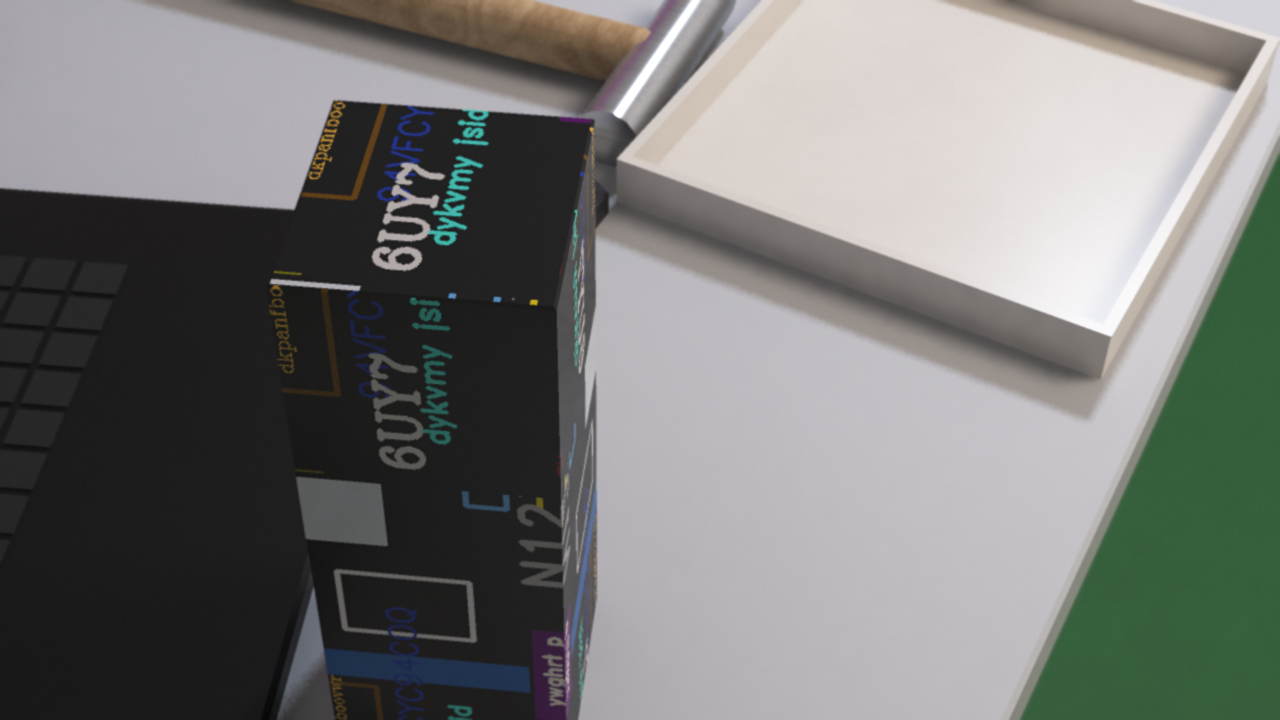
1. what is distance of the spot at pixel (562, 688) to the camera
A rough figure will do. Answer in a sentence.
The depth is 55 centimeters.
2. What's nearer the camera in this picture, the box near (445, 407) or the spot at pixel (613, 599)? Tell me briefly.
The box near (445, 407), I think.
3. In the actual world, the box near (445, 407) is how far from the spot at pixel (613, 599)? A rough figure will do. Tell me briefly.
Around 17 centimeters, point to point.
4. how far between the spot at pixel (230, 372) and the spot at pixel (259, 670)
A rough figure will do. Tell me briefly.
Roughly 13 centimeters.
